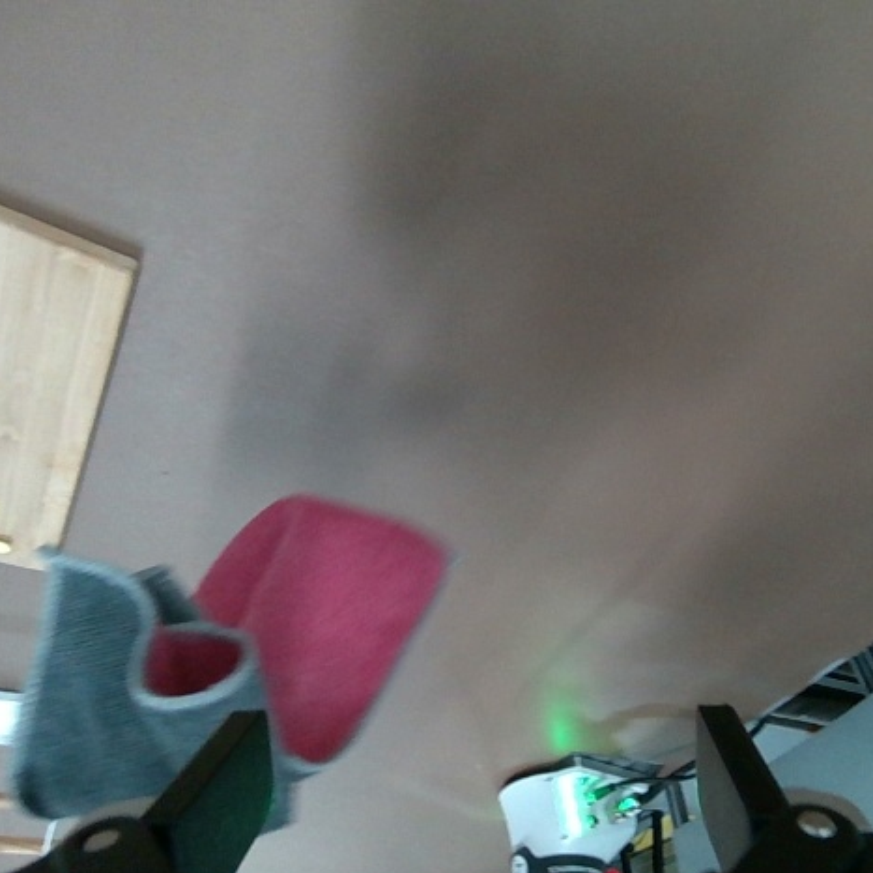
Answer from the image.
- How far do I need to slide sideways to line up with the wooden board at pixel (28, 298)?
- Left 30.1 centimetres.
- find the forward offset of the wooden board at pixel (28, 298) from the fingertips along the approach axis
- 30.2 centimetres.
